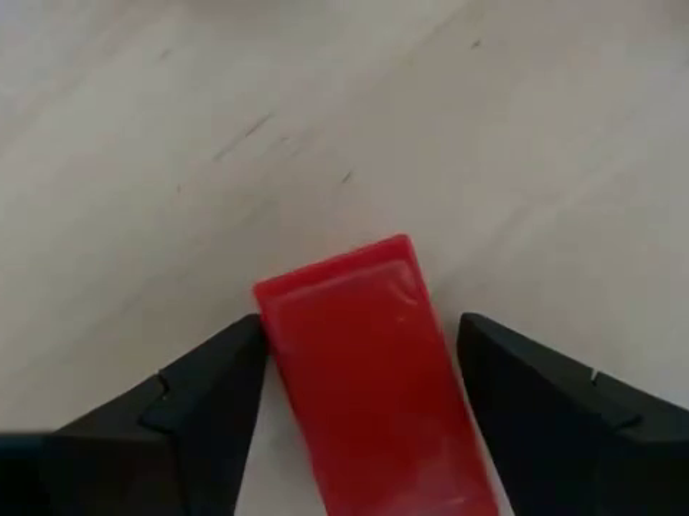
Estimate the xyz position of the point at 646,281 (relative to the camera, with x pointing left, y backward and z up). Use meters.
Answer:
(-0.073, -0.115, -0.006)

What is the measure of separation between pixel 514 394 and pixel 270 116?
0.257 feet

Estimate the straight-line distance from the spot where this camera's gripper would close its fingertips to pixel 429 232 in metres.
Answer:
0.03

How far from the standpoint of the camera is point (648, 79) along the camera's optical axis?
116 millimetres

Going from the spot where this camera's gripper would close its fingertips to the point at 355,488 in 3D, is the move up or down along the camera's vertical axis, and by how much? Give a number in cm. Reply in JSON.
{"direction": "down", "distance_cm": 2.7}

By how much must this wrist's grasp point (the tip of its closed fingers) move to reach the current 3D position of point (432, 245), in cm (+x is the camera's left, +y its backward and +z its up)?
(-1.5, -0.2, 2.1)

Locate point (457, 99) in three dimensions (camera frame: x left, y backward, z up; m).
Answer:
(-0.027, -0.112, 0.038)

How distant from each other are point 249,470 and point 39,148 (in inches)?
3.51

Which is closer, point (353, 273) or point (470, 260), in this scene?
point (353, 273)

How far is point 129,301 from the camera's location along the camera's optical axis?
0.10 metres

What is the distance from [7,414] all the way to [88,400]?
0.02 meters

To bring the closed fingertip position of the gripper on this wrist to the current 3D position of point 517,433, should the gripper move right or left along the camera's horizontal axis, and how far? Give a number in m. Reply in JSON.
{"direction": "right", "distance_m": 0.025}

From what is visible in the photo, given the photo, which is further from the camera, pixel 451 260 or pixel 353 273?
pixel 451 260

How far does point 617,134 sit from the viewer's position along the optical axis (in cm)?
11.5

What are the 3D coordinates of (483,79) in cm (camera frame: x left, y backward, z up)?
(-3.3, -11.3, 4.3)

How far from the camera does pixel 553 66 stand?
0.11 meters

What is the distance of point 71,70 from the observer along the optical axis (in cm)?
10.5

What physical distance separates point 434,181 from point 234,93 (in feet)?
0.17

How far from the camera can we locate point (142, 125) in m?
0.11

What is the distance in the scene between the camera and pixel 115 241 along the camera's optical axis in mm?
105

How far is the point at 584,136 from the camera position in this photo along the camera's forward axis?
0.375 ft

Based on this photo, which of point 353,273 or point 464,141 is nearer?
point 353,273

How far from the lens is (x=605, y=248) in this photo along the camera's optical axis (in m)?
0.11

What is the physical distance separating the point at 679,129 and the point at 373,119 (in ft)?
0.25

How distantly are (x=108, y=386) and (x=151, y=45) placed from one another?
8.0 centimetres
